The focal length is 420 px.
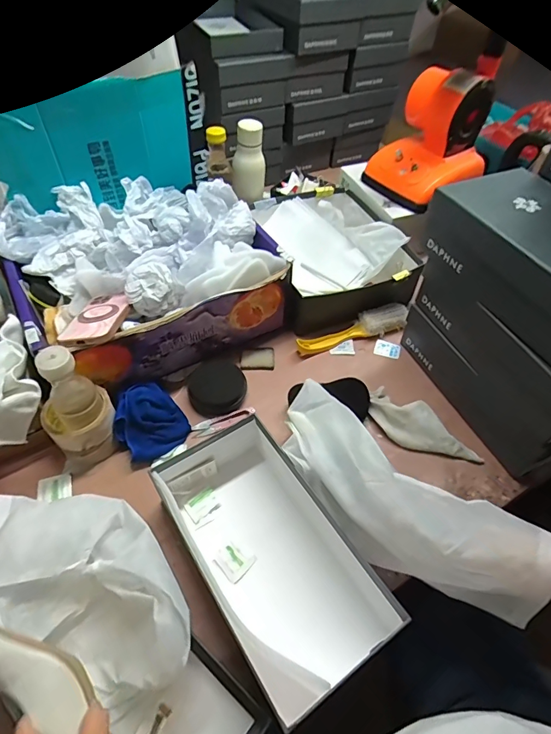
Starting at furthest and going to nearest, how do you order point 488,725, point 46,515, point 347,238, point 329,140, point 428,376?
point 329,140
point 347,238
point 428,376
point 46,515
point 488,725

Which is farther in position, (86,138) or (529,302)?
(86,138)

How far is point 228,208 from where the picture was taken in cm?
70.5

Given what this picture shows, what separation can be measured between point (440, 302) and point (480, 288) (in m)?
0.089

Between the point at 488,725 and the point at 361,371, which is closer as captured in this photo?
the point at 488,725

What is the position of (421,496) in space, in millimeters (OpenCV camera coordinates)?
(167, 149, 485)

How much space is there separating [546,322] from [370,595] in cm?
37.9

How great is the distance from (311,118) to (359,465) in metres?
0.857

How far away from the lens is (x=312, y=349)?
74.3 cm

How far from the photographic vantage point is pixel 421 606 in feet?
1.676

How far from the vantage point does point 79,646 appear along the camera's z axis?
18.38 inches

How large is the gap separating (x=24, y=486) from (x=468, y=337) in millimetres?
671

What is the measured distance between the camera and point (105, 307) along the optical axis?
0.621 metres

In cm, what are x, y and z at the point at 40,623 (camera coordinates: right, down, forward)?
(-25.4, 27.7, 45.6)

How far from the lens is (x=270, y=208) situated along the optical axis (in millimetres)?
895

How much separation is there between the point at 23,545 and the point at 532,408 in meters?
0.625

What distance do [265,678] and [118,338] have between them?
1.440 feet

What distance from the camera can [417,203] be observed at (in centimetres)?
81.6

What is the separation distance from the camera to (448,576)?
429mm

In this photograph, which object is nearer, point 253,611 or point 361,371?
point 253,611

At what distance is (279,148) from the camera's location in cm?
103.4

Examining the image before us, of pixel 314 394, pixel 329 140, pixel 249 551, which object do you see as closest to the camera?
pixel 249 551

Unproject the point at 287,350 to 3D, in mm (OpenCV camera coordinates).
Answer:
(22, -30, 749)
